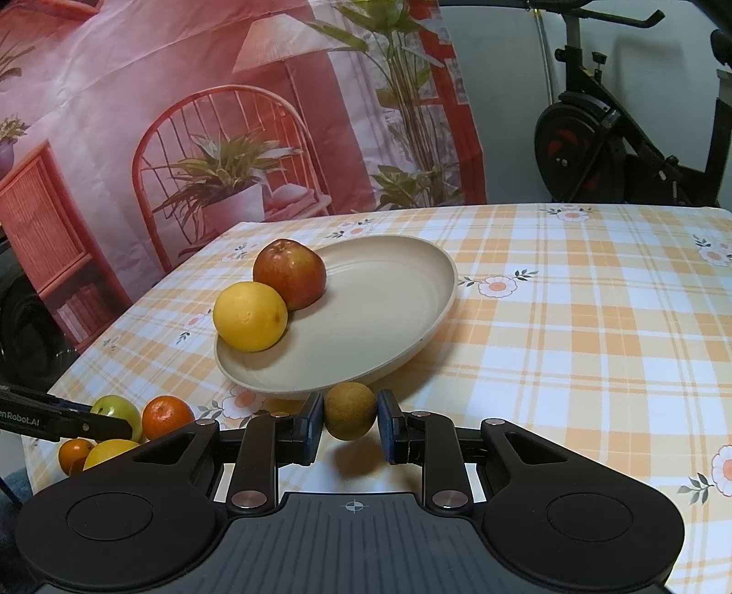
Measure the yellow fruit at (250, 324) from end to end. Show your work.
Physical size ≈ 5.3 cm
Edge pixels: (250, 281), (250, 351)
Size in pixels = 351 − 281 = 70 px
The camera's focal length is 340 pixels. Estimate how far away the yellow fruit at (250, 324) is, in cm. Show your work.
Depth = focal length × physical size / size in pixels = 340 × 5.3 / 70 = 25.7 cm
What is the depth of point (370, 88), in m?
0.694
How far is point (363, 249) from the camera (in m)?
0.329
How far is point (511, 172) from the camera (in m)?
1.253
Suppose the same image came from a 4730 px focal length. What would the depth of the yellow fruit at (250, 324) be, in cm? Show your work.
Depth = focal length × physical size / size in pixels = 4730 × 5.3 / 70 = 358.1 cm
